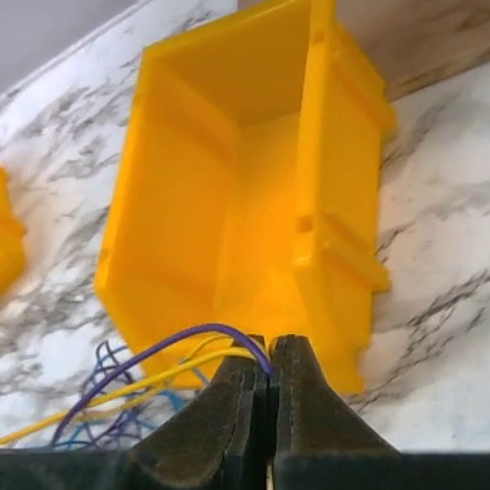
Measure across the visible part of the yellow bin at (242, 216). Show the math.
True size ≈ 13.1 cm
Edges: (127, 140), (378, 193)
Size in the image = √((378 − 127)² + (193 − 140)²) = 257 px
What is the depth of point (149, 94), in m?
0.308
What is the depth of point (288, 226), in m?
0.326
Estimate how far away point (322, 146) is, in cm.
23.6
